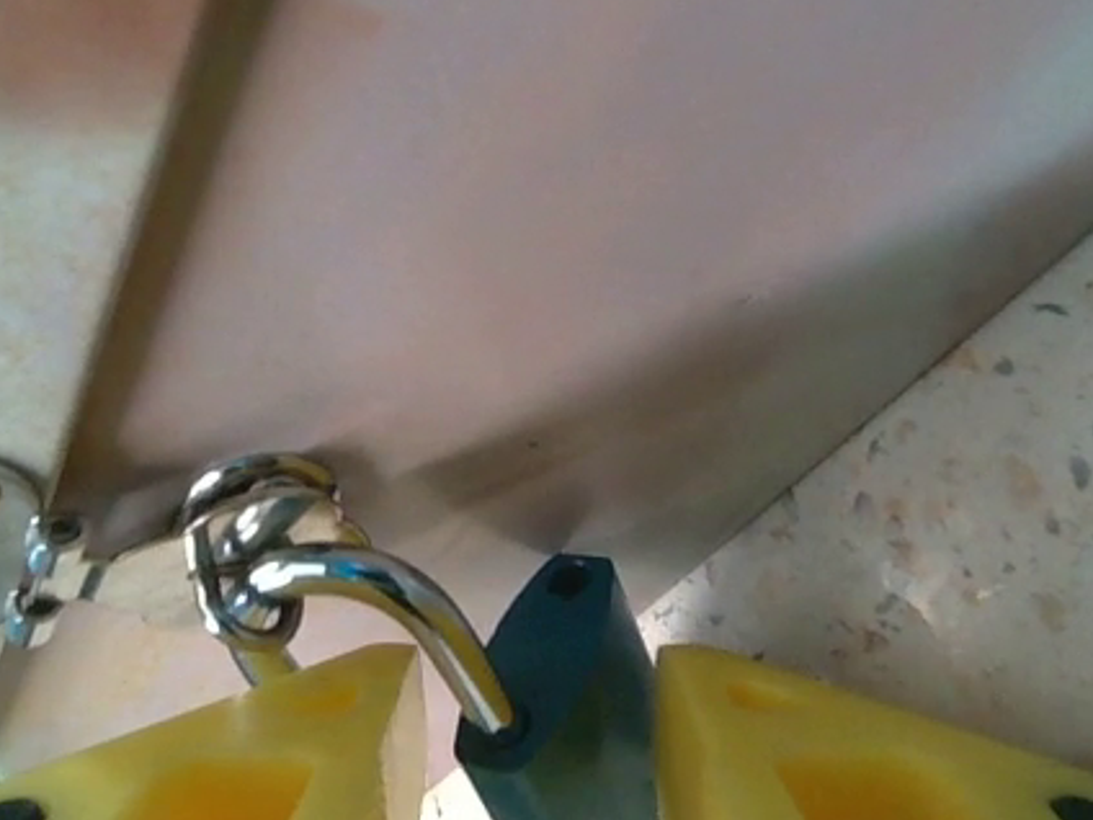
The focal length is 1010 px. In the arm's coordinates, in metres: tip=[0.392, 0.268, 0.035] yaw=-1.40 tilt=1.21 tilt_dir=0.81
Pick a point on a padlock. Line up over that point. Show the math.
Padlock: pixel (563, 780)
Where the gripper would land: (539, 694)
Error right in the image ~ 0.003 m
Error up in the image ~ -0.007 m
Image right, in the arm's axes = (cos(yaw), sin(yaw)) = (cos(-1.40), sin(-1.40)) = (0.170, -0.985)
Image up, in the arm's axes = (-sin(yaw), cos(yaw)) = (0.985, 0.170)
Move = error right * image right + error up * image up = 0.003 * (0.170, -0.985) + (-0.007) * (0.985, 0.170) = (-0.006, -0.004) m
New position = tip + move = (0.392, 0.268) + (-0.006, -0.004) = (0.386, 0.264) m
Distance to move = sqrt((-0.006)**2 + (-0.004)**2) = 0.007 m
Already lined up (within 0.02 m)? 0.007 < 0.02, so yes
